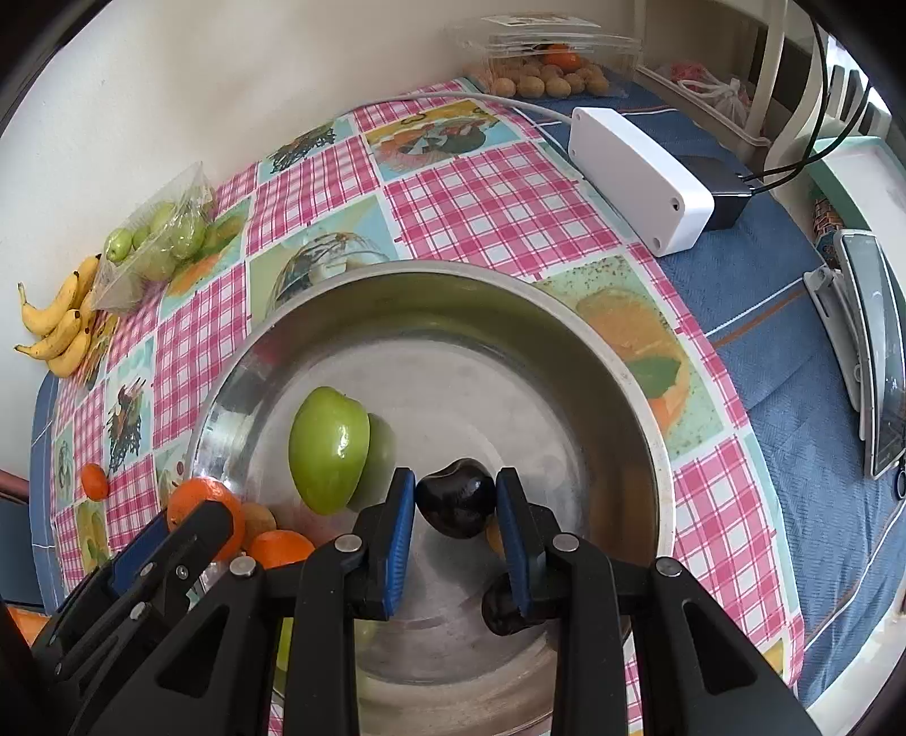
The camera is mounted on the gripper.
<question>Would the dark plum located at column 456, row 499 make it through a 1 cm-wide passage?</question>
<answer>nope</answer>
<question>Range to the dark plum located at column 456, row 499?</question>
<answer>4 in</answer>
